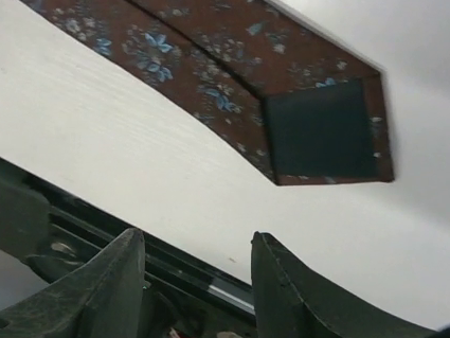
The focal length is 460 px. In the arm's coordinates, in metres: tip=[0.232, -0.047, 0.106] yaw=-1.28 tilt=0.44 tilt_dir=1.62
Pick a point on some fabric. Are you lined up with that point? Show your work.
Fabric: at (144, 3)
Going straight down, the gripper lands at: (279, 102)
Error right in the picture ≈ -0.069 m
Error up in the picture ≈ 0.031 m
Picture right, in the arm's axes = (cos(yaw), sin(yaw)) = (cos(-1.28), sin(-1.28)) = (0.287, -0.958)
Picture up, in the arm's axes = (-sin(yaw), cos(yaw)) = (0.958, 0.287)
Move = error right · picture right + error up · picture up = -0.069 · (0.287, -0.958) + 0.031 · (0.958, 0.287) = (0.010, 0.075) m
New position = tip + move = (0.232, -0.047) + (0.010, 0.075) = (0.242, 0.028) m
Distance to move = √(0.010² + 0.075²) = 0.076 m
Lined up (within 0.02 m)? 0.076 ≥ 0.02, so no
